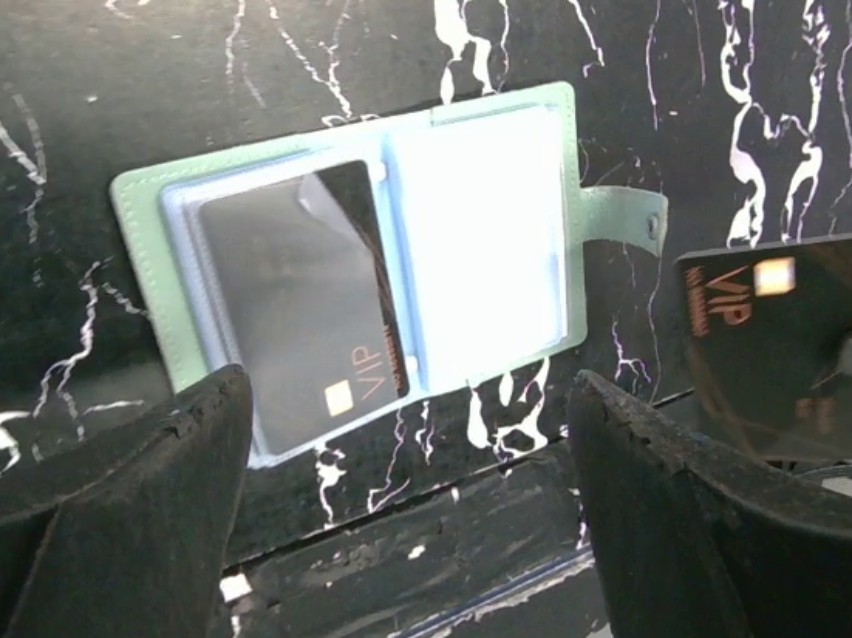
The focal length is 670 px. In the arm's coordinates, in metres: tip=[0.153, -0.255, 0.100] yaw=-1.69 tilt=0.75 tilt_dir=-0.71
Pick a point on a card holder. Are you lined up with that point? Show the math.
Card holder: at (359, 257)
Where the gripper would land if it went straight down: (306, 299)
Error right in the picture ≈ 0.018 m
Error up in the picture ≈ 0.012 m
Picture right, in the arm's axes = (cos(yaw), sin(yaw)) = (cos(-1.69), sin(-1.69)) = (-0.119, -0.993)
Picture up, in the arm's axes = (-sin(yaw), cos(yaw)) = (0.993, -0.119)
Move = error right × picture right + error up × picture up = 0.018 × (-0.119, -0.993) + 0.012 × (0.993, -0.119) = (0.010, -0.019) m
Goal = tip + move = (0.153, -0.255) + (0.010, -0.019) = (0.163, -0.274) m
Length of the move = √(0.010² + (-0.019)²) = 0.021 m
Lined up (within 0.02 m)? 0.021 ≥ 0.02, so no
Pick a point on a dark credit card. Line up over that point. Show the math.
Dark credit card: at (778, 298)
Where the gripper would land if it went straight down: (306, 299)
Error right in the picture ≈ 0.119 m
Error up in the picture ≈ 0.004 m
Picture right, in the arm's axes = (cos(yaw), sin(yaw)) = (cos(-1.69), sin(-1.69)) = (-0.119, -0.993)
Picture up, in the arm's axes = (-sin(yaw), cos(yaw)) = (0.993, -0.119)
Move = error right × picture right + error up × picture up = 0.119 × (-0.119, -0.993) + 0.004 × (0.993, -0.119) = (-0.010, -0.119) m
Goal = tip + move = (0.153, -0.255) + (-0.010, -0.119) = (0.143, -0.374) m
Length of the move = √((-0.010)² + (-0.119)²) = 0.119 m
Lined up before the move (within 0.02 m)? 0.119 ≥ 0.02, so no
